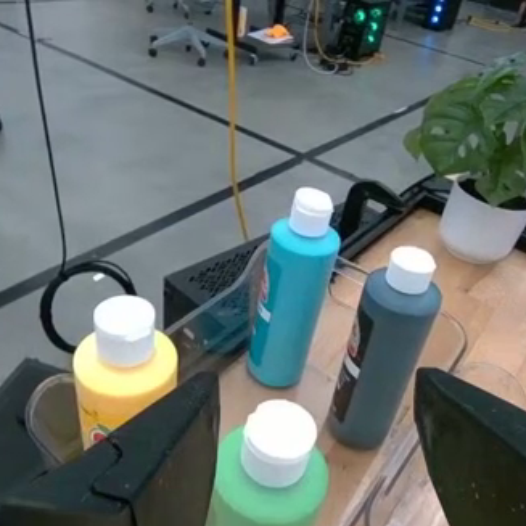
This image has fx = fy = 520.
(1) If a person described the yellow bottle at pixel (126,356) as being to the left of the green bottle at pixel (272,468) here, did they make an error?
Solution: no
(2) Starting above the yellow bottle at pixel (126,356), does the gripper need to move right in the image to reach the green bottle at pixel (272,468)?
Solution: yes
